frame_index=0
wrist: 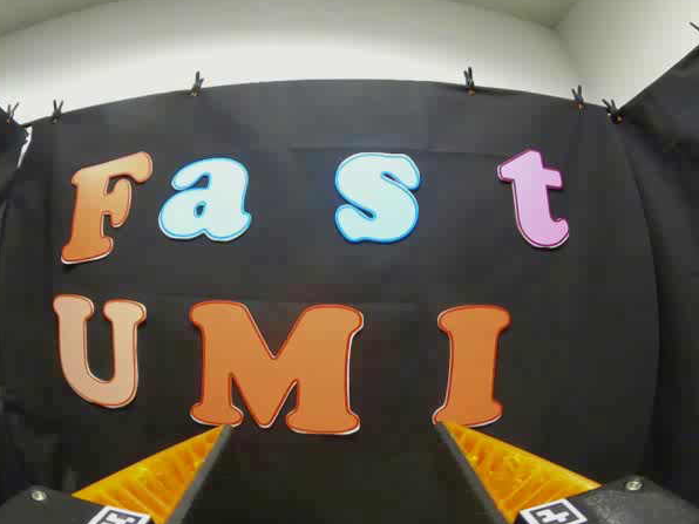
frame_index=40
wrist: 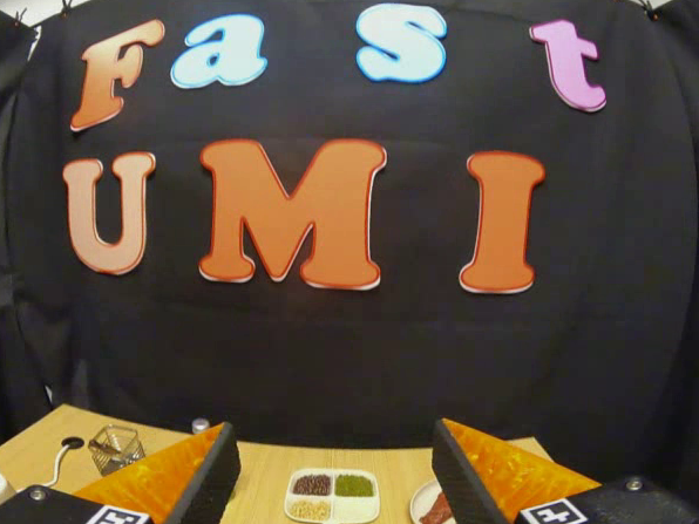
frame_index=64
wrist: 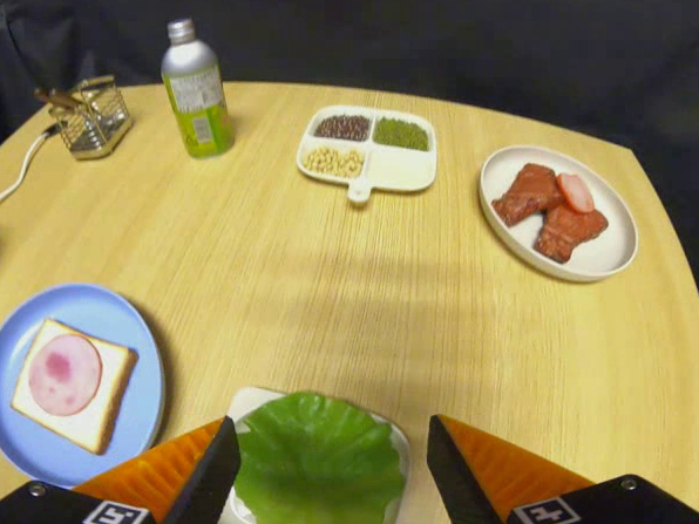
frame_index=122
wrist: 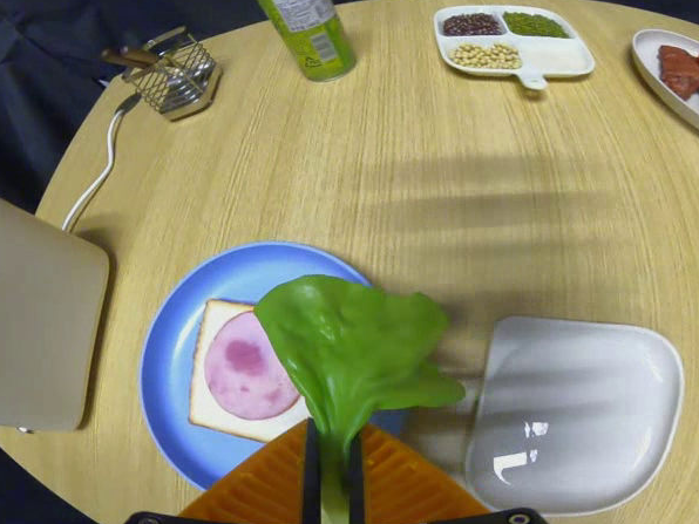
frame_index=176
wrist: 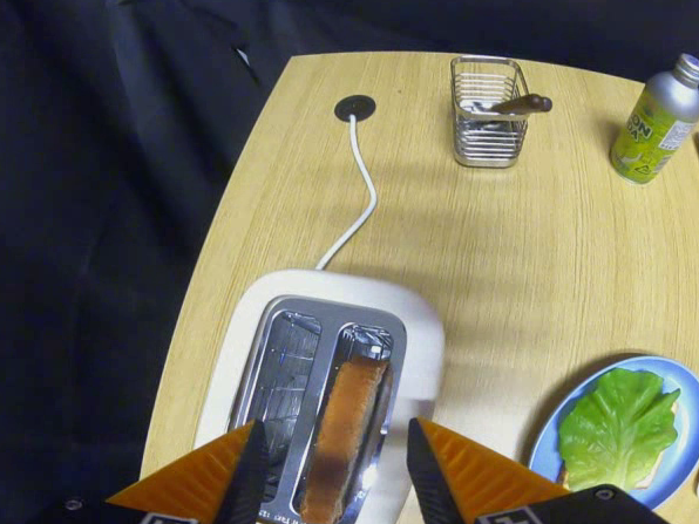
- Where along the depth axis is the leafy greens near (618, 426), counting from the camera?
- 246 mm
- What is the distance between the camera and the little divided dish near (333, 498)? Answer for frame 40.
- 504 mm
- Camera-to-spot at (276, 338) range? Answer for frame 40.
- 744 mm
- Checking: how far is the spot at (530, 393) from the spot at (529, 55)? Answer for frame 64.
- 536 mm
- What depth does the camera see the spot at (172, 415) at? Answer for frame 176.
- 385 mm
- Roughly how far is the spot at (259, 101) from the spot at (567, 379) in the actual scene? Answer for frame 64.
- 563 mm
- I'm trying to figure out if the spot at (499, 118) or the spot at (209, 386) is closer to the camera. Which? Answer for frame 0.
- the spot at (209, 386)
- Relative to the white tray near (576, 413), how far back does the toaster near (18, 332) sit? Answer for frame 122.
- 41 mm
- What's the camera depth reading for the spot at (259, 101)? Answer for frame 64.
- 524 mm
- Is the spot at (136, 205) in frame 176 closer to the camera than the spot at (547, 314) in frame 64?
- no
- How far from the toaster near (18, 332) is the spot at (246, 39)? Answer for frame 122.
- 535 mm
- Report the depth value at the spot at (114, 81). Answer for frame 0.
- 1071 mm
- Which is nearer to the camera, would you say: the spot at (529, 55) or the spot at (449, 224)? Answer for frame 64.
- the spot at (449, 224)
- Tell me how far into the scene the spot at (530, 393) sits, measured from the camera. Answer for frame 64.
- 271 mm
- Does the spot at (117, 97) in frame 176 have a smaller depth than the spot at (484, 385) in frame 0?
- yes
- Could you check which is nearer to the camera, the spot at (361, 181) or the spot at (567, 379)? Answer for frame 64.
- the spot at (567, 379)
